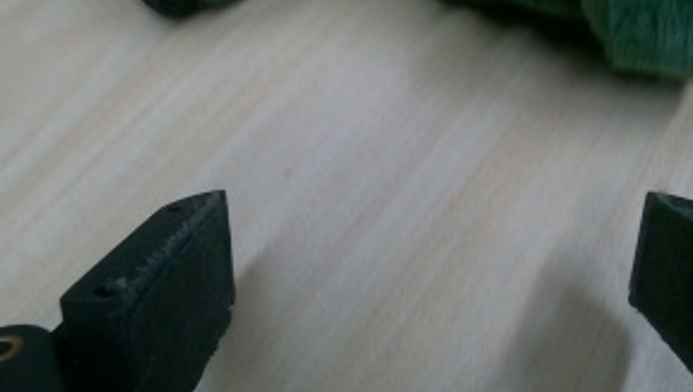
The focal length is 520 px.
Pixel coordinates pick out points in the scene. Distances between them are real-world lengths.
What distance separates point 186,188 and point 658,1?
106 mm

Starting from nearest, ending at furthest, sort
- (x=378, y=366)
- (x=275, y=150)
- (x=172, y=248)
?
(x=172, y=248) < (x=378, y=366) < (x=275, y=150)

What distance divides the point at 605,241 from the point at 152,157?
0.103 metres

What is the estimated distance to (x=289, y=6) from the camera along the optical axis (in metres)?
0.143

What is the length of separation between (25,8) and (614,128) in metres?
0.157

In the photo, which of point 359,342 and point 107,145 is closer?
point 359,342

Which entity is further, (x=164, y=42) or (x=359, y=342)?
(x=164, y=42)

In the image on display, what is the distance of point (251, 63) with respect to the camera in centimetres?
13.5

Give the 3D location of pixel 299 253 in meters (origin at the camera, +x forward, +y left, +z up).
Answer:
(0.112, 0.010, -0.012)

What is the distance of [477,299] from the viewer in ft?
0.348

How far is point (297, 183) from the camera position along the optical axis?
0.391 ft

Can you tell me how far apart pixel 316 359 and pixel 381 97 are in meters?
0.063

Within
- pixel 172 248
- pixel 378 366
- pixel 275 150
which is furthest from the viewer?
pixel 275 150

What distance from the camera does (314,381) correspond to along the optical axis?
3.97 inches

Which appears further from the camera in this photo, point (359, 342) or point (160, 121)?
point (160, 121)

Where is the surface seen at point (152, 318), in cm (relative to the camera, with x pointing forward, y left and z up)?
(6.2, 2.2, -1.4)

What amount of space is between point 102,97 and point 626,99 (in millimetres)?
130

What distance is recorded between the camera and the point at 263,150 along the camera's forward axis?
0.123 m

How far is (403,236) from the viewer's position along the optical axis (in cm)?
11.3

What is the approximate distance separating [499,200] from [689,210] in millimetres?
43

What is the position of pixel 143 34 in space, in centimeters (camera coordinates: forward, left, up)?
(14.0, 5.3, 4.2)

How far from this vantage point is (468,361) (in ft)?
0.331

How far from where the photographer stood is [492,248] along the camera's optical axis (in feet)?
0.362
